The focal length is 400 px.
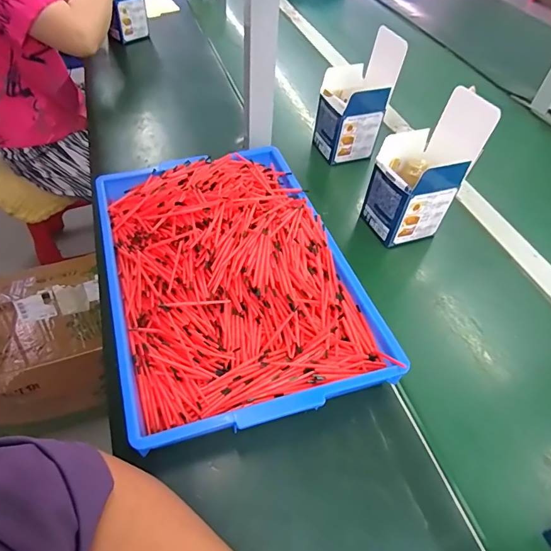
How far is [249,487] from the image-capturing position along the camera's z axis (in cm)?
37.4

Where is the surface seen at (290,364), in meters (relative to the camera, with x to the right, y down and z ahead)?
(0.016, 0.098, 0.433)

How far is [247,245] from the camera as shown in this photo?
493 millimetres

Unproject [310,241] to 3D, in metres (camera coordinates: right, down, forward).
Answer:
(0.042, -0.041, 0.508)

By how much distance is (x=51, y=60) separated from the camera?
3.183 ft

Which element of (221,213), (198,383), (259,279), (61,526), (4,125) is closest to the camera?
(61,526)

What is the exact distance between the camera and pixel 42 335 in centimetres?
85.6

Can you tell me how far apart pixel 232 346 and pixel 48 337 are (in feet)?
2.065

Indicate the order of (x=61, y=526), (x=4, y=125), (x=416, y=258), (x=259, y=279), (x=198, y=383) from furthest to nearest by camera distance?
(x=4, y=125) > (x=416, y=258) > (x=259, y=279) > (x=198, y=383) > (x=61, y=526)

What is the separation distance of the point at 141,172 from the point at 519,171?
712 millimetres

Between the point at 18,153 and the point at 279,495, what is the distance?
42.39 inches

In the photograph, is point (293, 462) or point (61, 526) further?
point (293, 462)

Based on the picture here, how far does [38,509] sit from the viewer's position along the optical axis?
0.721ft

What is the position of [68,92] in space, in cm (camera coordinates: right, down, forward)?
(-55.3, -48.6, 105.3)

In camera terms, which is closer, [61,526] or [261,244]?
[61,526]

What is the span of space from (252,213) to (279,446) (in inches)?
11.44

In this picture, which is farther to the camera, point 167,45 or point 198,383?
point 167,45

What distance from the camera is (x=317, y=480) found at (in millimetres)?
380

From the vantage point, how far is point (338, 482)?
379 mm

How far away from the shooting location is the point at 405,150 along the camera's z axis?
597mm

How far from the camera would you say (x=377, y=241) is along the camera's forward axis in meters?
0.623

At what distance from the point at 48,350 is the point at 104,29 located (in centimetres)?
70.8

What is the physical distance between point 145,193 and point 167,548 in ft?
1.462
